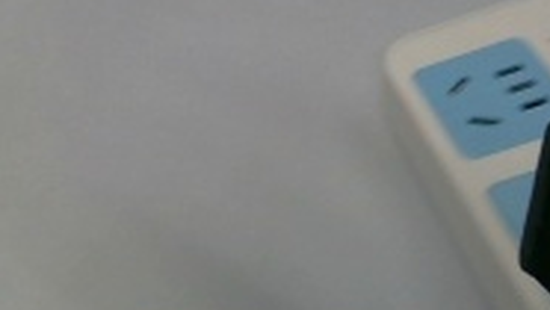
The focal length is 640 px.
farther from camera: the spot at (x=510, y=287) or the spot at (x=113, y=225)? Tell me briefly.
The spot at (x=113, y=225), by depth.

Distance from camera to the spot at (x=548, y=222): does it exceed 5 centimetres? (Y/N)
Y

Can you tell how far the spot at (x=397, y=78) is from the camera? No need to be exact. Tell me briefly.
Estimated at 20 centimetres.

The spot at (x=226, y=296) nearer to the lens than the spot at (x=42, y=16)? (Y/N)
Y

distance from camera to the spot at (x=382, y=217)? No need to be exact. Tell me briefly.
I'd say 21 centimetres.

